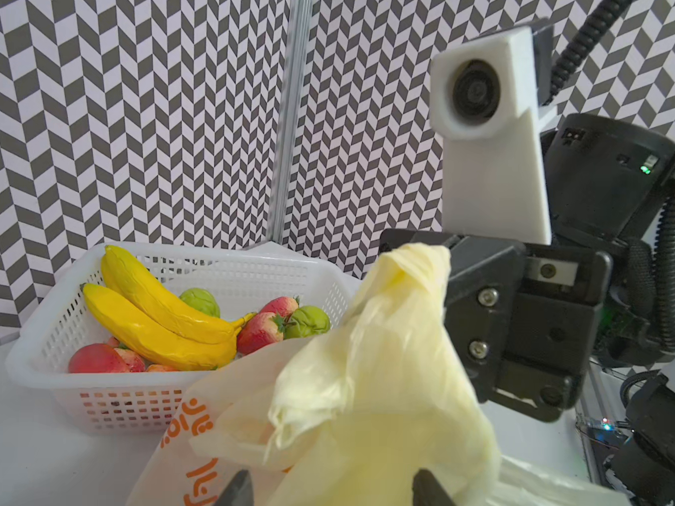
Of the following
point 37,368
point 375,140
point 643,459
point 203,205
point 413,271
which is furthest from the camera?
point 375,140

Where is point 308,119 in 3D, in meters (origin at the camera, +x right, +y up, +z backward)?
(-0.063, 0.277, -0.801)

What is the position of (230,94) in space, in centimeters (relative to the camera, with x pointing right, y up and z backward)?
(-20.0, 27.3, -66.2)

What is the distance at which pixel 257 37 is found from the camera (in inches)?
26.87

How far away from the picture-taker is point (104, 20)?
0.445 meters

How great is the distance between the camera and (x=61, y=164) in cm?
43.9

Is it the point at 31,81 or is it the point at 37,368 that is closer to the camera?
the point at 37,368

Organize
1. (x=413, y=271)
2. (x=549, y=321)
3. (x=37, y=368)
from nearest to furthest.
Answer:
(x=413, y=271), (x=549, y=321), (x=37, y=368)

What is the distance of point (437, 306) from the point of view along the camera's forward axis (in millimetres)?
90

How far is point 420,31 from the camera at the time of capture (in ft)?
2.216

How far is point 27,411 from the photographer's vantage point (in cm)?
32.7

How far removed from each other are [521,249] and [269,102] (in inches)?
28.78

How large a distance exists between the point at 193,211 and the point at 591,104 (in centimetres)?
71.0

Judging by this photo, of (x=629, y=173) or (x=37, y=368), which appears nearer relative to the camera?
(x=629, y=173)

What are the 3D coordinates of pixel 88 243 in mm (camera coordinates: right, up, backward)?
(-370, 10, -492)

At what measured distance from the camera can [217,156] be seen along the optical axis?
67.4 cm

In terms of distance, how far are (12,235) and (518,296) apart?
1.801 feet

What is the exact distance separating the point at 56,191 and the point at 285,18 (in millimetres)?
539

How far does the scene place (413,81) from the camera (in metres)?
0.698

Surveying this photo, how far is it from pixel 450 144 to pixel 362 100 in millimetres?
635

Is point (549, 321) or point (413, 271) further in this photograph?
point (549, 321)

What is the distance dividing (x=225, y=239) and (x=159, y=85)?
1.018 feet

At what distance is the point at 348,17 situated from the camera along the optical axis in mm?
720
